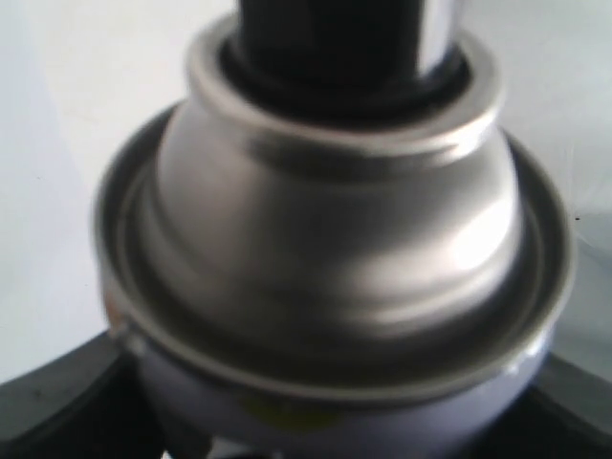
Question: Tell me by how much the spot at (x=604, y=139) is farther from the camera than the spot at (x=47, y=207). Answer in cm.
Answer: The spot at (x=604, y=139) sits 50.0 cm further back.

